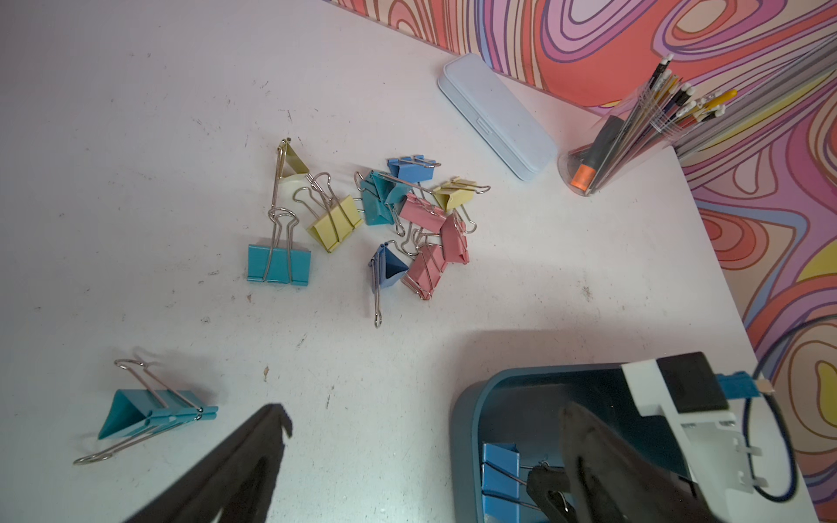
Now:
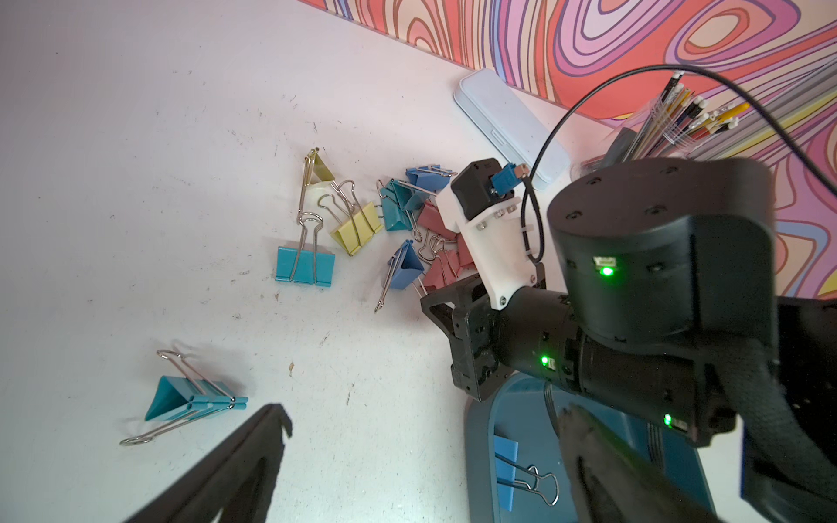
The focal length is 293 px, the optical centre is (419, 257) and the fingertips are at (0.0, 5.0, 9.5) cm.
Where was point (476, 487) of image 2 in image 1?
[461, 486]
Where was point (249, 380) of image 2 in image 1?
[220, 387]
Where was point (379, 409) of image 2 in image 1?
[360, 411]
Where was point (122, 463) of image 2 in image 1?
[79, 482]
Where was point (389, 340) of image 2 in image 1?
[371, 339]
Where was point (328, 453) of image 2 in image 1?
[307, 460]
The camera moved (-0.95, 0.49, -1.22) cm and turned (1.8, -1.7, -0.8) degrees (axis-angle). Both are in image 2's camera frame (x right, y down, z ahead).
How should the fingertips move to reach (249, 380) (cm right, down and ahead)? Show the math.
Match in image 1: (220, 387)
Lens distortion: small
With the camera's turn undone = (220, 387) rotated by (-1.8, 1.7, 0.8) degrees = (228, 393)
Shift in x = 228 - 249 = -21 px
Pixels from centre = 228 - 419 = -191 px
Depth = (focal length * move right - pixels from centre * move ahead) / shift = (293 * (-0.95) - (-191) * (-1.22)) / (-21) = (-278.35 - 233.02) / (-21) = -511.37 / (-21) = 24.4 cm
Right of the camera: about -14.3 cm
Down from the camera: about 9.6 cm
Offset = (right, down, depth) - fingertips = (-14.3, 9.6, 24.4) - (0.0, 5.0, 9.5) = (-14.3, 4.6, 14.9) cm
Would closing now pinch that exact spot? no
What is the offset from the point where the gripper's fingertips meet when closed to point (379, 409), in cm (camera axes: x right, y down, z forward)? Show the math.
Match in image 1: (360, 411)
Lens distortion: small
With the camera's turn undone = (360, 411) rotated by (-1.8, 1.7, 0.8) degrees = (366, 421)
Shift in x = 366 - 379 = -13 px
Pixels from centre = 366 - 419 = -53 px
Depth = (focal length * move right - pixels from centre * move ahead) / shift = (293 * (-0.95) - (-53) * (-1.22)) / (-13) = (-278.35 - 64.66) / (-13) = -343.01 / (-13) = 26.4 cm
Right of the camera: about -3.7 cm
Down from the camera: about 12.9 cm
Offset = (right, down, depth) - fingertips = (-3.7, 12.9, 26.4) - (0.0, 5.0, 9.5) = (-3.7, 7.9, 16.9) cm
Would closing now pinch that exact spot? no
